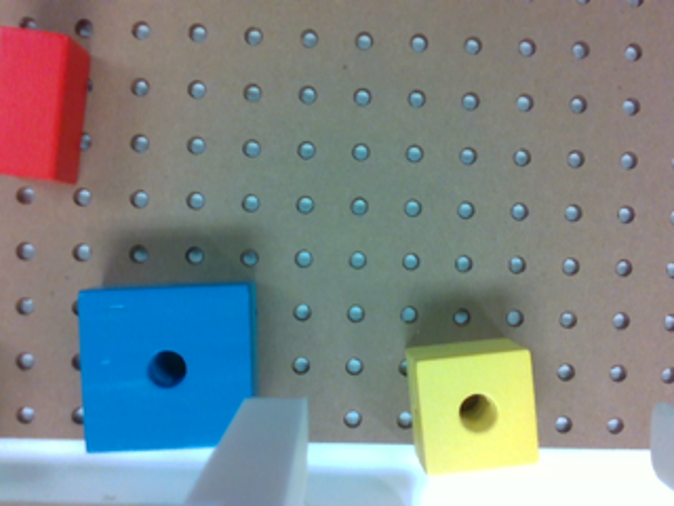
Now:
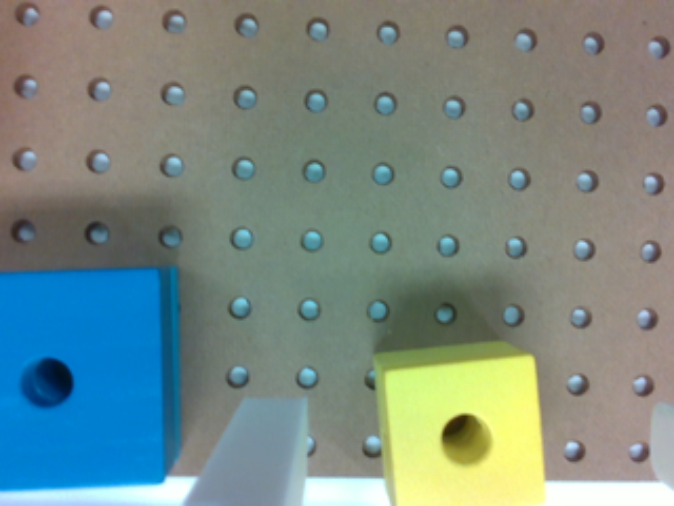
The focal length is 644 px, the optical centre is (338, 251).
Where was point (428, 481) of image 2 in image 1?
[449, 444]
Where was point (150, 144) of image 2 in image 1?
[234, 187]
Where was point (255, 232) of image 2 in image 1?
[314, 254]
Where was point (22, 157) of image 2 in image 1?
[136, 197]
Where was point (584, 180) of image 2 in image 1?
[571, 211]
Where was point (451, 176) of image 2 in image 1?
[466, 209]
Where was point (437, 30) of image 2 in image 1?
[455, 96]
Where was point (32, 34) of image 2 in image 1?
[144, 103]
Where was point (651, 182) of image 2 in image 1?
[625, 213]
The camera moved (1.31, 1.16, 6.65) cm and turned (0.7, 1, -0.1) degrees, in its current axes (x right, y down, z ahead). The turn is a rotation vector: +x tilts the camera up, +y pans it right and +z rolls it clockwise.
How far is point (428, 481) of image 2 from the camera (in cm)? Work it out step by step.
Match in image 1: (449, 444)
Lens distortion: small
Without the rotation = (449, 444) rotated by (-0.7, -1, 0.1) degrees = (438, 452)
Disparity in y = 452 - 481 = -29 px
Pixels from centre = 452 - 251 = 201 px
Depth = (focal length * move down - pixels from centre * move ahead) / disparity = (644 * 1.16 - 201 * 6.65) / (-29) = (747.04 - 1336.65) / (-29) = -589.61 / (-29) = 20.3 cm
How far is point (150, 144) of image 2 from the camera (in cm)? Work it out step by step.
Match in image 1: (234, 187)
Lens distortion: small
Without the rotation = (234, 187) rotated by (-0.7, -1, 0.1) degrees = (223, 195)
Disparity in x = 223 - 150 = 73 px
Pixels from centre = 223 - 338 = -115 px
Depth = (focal length * move right - pixels from centre * move ahead) / disparity = (644 * 1.31 - (-115) * 6.65) / 73 = (843.64 - (-764.75)) / 73 = 1608.39 / 73 = 22.0 cm
